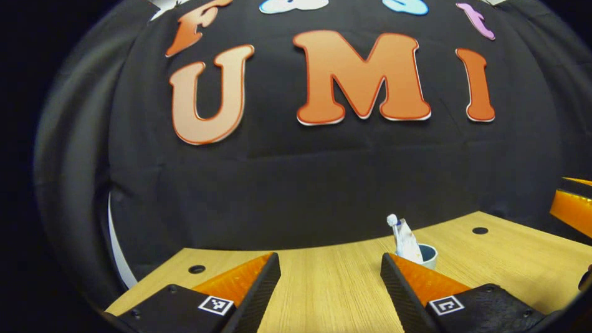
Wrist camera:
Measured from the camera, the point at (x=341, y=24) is 45.4 cm away.
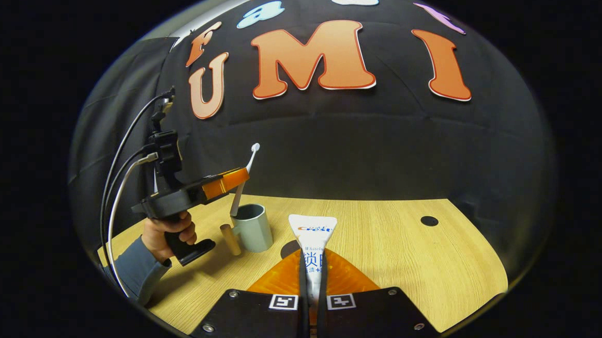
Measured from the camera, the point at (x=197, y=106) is 58.4 cm away.
